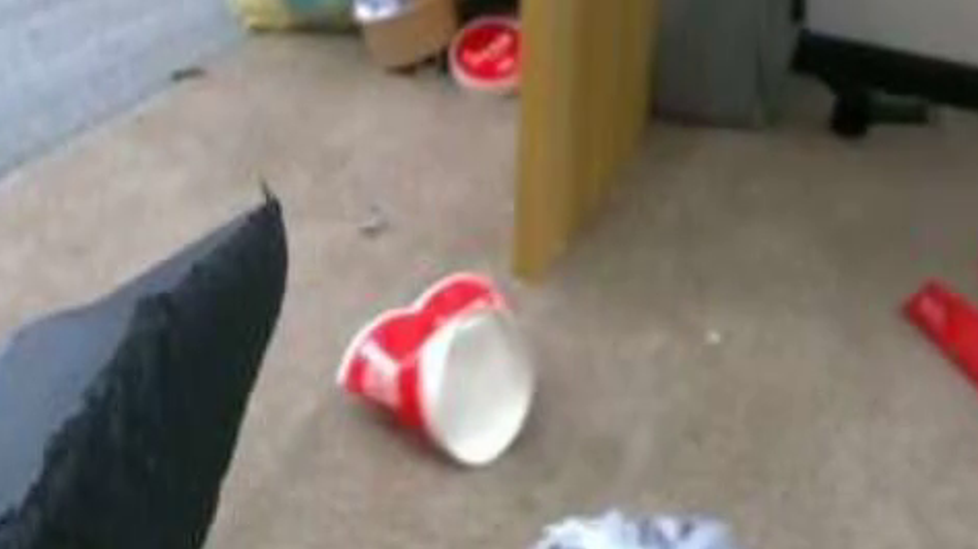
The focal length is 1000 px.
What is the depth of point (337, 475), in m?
0.742
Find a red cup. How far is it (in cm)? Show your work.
Position in the image: (444, 364)
Opposite edges: (386, 314), (530, 407)
Size in the image = √((530 − 386)² + (407 − 314)²) = 171 px
Physical size ≈ 12.7 cm
Distance from the camera = focal length × physical size / size in the image = 1000 × 12.7 / 171 = 74.3 cm
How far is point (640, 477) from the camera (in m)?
0.765
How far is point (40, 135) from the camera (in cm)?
113.8
